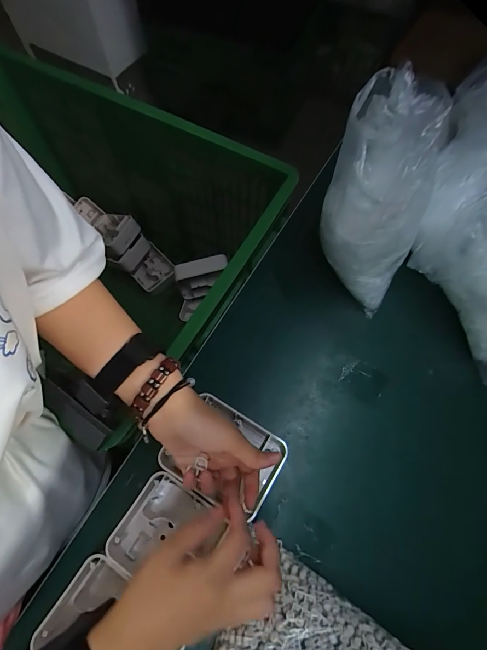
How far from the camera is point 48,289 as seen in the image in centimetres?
26.7

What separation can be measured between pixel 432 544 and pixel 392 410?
16.8cm

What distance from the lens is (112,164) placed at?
0.691 m

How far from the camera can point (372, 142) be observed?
410 millimetres

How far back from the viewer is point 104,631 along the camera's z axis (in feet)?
0.733

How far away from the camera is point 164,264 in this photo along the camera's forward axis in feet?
2.988

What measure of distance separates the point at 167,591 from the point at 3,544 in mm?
162

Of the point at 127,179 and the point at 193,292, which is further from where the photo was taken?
the point at 193,292

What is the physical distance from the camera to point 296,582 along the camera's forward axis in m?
0.338

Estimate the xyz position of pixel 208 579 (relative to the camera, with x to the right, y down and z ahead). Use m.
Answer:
(-0.024, 0.179, 0.236)

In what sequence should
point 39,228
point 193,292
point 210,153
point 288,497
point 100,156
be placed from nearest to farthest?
point 39,228
point 288,497
point 210,153
point 100,156
point 193,292

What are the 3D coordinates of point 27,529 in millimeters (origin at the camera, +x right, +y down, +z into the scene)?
(-197, 186, 306)

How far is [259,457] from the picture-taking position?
0.290 m

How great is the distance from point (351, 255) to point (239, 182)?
261 mm

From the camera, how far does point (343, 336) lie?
0.494m

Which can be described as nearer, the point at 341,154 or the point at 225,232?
the point at 341,154

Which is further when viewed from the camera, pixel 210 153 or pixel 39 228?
pixel 210 153

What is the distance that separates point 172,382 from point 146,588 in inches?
5.77

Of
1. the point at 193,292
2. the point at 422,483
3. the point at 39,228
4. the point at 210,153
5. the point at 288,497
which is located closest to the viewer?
the point at 39,228

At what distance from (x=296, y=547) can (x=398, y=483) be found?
168 millimetres

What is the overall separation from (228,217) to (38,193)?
460 millimetres

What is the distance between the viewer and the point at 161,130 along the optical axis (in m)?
0.561

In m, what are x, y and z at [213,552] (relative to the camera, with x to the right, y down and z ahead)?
(-0.022, 0.166, 0.245)
